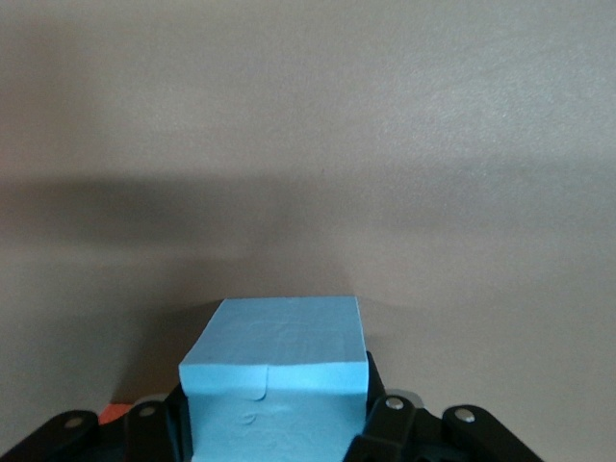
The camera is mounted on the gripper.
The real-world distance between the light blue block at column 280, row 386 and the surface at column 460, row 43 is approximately 143 millimetres.
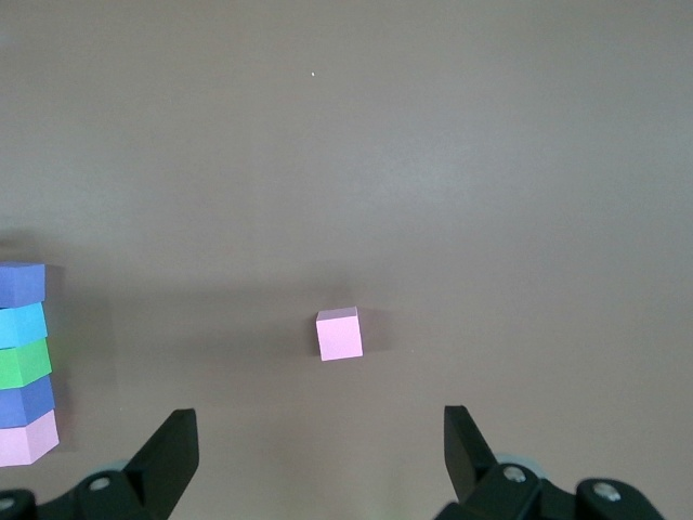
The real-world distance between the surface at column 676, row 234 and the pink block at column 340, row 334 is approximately 534 millimetres.
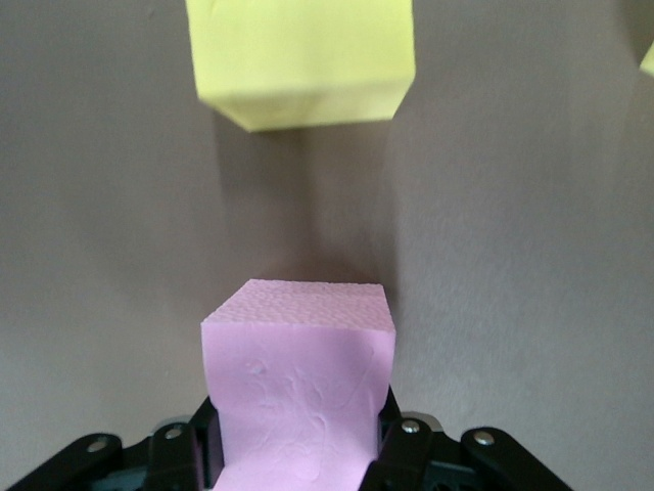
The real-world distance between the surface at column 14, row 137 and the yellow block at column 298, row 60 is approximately 147 millimetres.
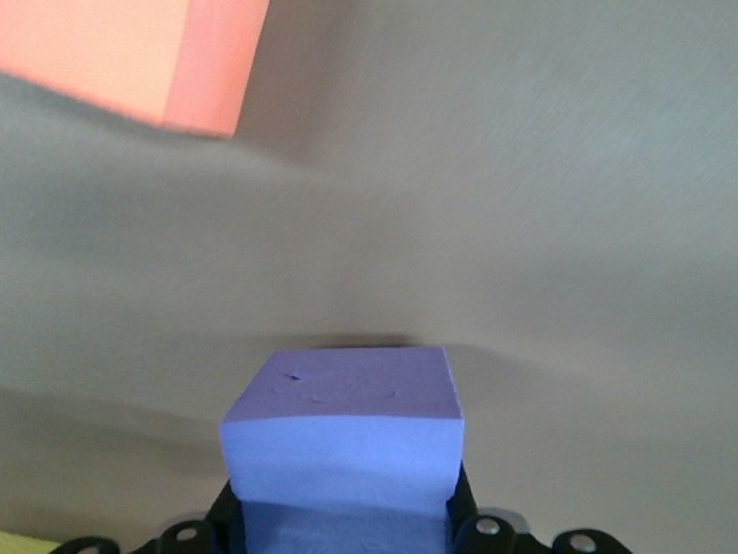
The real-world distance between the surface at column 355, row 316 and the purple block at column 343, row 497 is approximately 81 millimetres.
